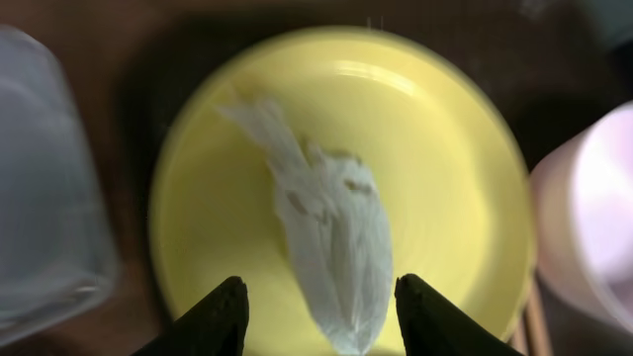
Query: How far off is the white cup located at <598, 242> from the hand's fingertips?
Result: 189 millimeters
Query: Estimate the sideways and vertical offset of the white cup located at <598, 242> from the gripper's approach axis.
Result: right by 165 millimeters, then down by 44 millimeters
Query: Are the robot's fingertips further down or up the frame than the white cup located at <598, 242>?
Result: down
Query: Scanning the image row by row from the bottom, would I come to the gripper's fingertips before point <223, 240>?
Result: yes
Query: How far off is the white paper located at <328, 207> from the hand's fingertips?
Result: 55 millimeters
